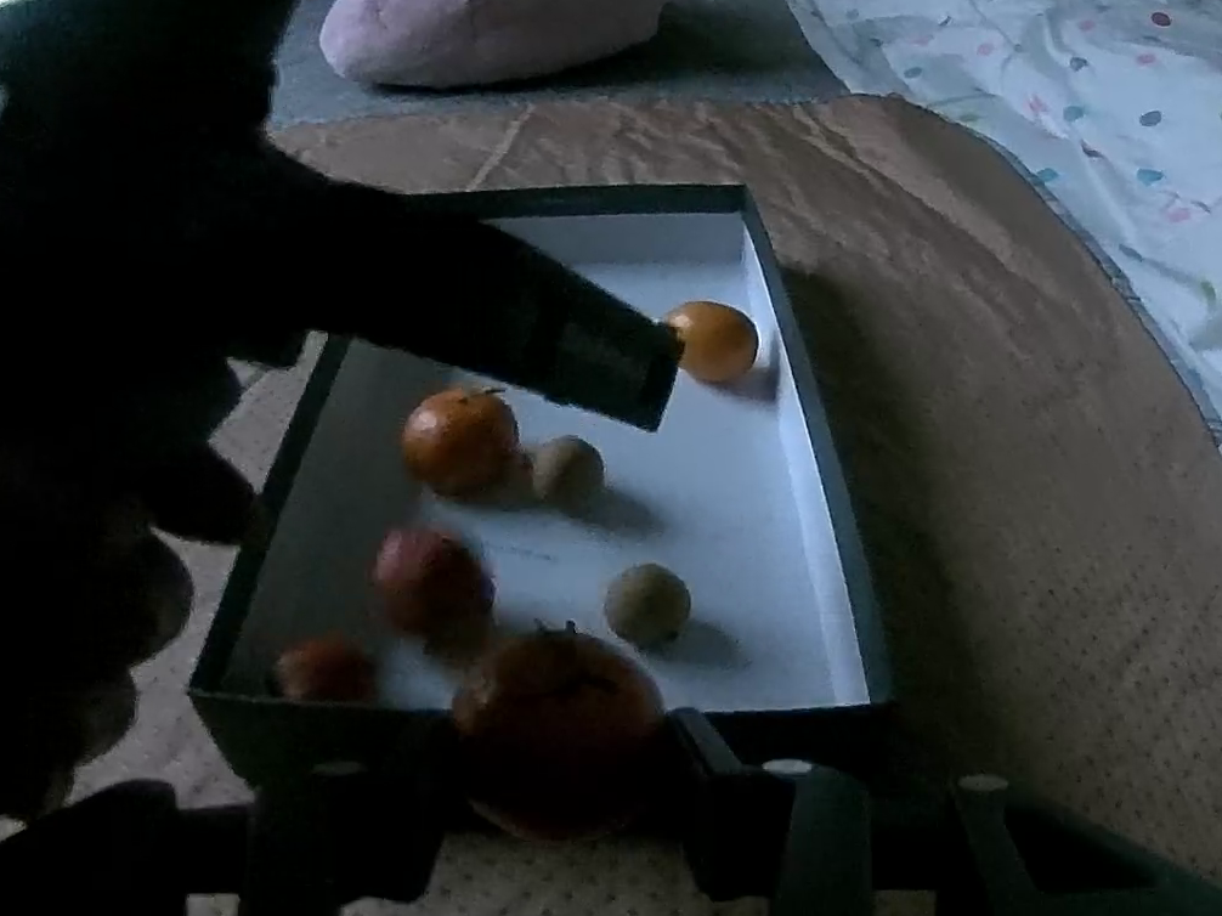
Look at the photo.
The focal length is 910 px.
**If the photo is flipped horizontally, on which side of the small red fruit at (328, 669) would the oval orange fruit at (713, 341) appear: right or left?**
Left

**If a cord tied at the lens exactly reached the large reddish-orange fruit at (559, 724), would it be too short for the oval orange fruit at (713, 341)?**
Yes

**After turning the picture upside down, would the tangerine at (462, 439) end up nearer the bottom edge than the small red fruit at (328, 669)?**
Yes

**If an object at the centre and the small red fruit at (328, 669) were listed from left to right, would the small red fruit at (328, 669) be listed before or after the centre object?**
Before

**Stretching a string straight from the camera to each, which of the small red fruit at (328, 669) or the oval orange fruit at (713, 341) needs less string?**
The small red fruit

